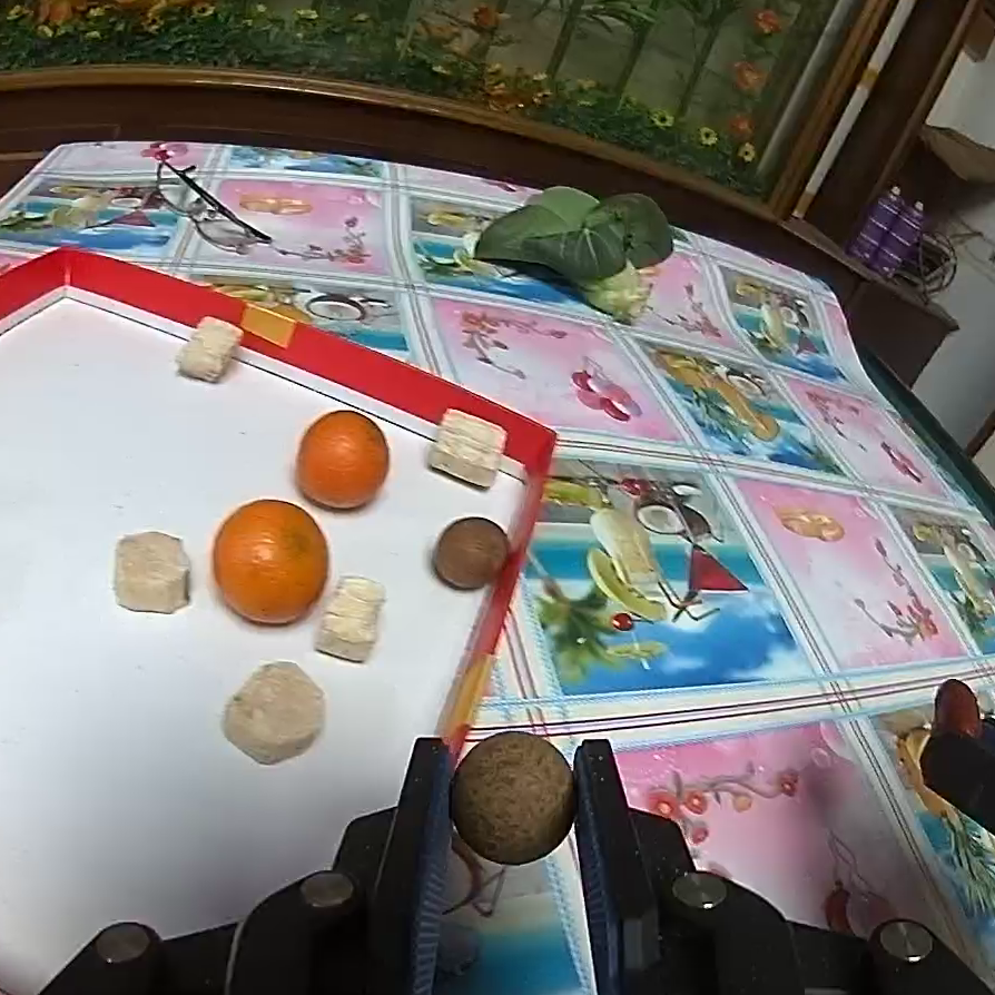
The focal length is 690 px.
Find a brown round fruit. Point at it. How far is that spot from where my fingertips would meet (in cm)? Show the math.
Where the fingertips would meet: pixel (510, 762), depth ≈ 13.1 cm
Brown round fruit: pixel (510, 785), depth ≈ 10.6 cm
Forward = object depth - fingertip depth = 10.6 - 13.1 = -2.5 cm
Right of the fingertips ≈ 0.0 cm
Down from the fingertips ≈ -0.3 cm
Distance = sqrt(forward^2 + right^2 + down^2) = sqrt((-2.5)^2 + 0.0^2 + (-0.3)^2) = 2.5 cm
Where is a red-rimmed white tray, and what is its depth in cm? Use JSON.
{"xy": [33, 775], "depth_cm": 13.0}
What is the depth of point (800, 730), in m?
0.236
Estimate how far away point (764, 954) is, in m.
0.065
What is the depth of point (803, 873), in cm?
19.3
